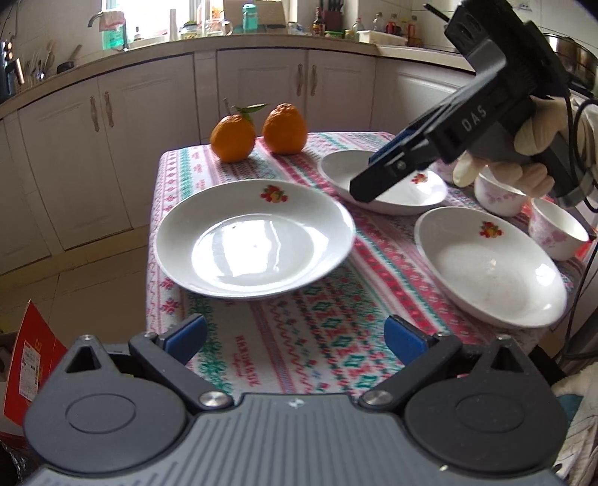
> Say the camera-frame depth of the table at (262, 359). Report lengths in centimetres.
17.8 cm
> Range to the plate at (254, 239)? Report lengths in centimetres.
27.8 cm
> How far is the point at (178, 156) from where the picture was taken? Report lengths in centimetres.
47.8 cm
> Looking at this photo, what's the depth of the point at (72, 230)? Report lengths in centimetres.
93.0 cm
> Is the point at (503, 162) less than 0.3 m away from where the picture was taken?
Yes
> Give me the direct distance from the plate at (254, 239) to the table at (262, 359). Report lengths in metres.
0.132 m
